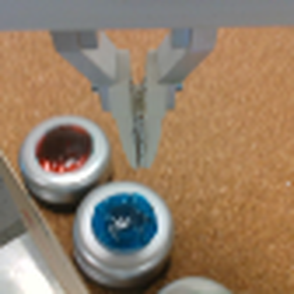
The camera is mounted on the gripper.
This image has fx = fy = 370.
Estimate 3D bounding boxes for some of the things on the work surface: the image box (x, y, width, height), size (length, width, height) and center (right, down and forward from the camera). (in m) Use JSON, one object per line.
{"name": "silver jar with blue lid", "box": [18, 116, 94, 90], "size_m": [0.066, 0.061, 0.043], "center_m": [-0.060, 0.014, 0.285]}

